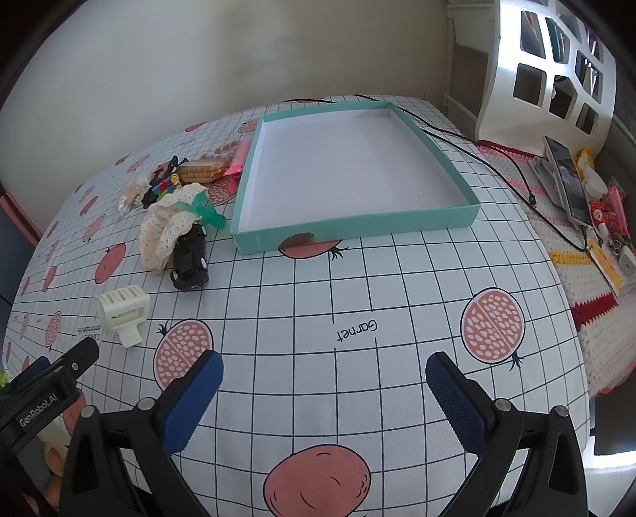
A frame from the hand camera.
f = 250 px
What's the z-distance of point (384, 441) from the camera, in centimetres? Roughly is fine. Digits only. 13
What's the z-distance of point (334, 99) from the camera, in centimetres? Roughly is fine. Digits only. 43
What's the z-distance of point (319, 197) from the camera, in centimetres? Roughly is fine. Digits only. 25
